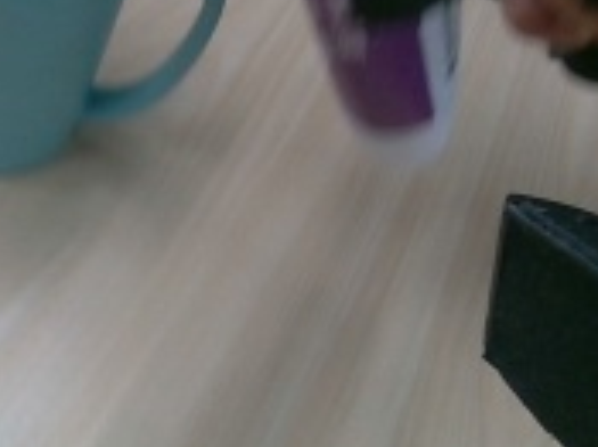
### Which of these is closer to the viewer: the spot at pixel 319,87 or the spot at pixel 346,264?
the spot at pixel 346,264

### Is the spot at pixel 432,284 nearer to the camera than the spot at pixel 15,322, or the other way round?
the spot at pixel 15,322

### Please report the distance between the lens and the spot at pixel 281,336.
approx. 0.253 meters

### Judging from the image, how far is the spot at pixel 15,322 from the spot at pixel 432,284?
approx. 0.158 meters

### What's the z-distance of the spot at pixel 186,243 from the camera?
approx. 0.261 meters

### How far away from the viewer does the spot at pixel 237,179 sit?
approx. 0.293 meters

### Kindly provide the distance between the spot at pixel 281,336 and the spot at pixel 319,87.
approx. 0.145 meters

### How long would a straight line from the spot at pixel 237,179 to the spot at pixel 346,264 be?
approx. 0.053 meters

